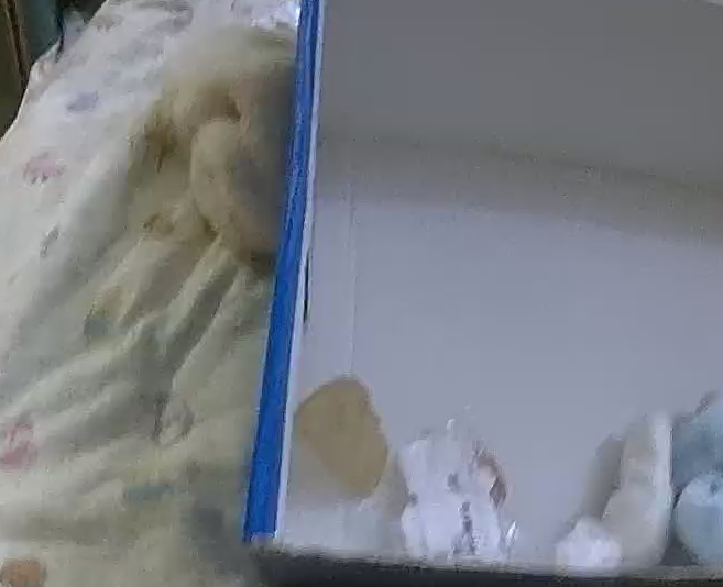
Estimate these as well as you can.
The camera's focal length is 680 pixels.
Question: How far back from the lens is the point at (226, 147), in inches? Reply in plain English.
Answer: The depth is 12.2 in.

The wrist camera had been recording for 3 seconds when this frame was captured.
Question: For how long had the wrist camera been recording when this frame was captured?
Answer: The wrist camera had been recording for 3 seconds.

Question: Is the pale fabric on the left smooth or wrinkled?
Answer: Wrinkled

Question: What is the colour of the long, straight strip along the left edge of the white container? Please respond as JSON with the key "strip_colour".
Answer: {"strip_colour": "blue"}

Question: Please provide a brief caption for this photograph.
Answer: Soft items in a box beside patterned fabric

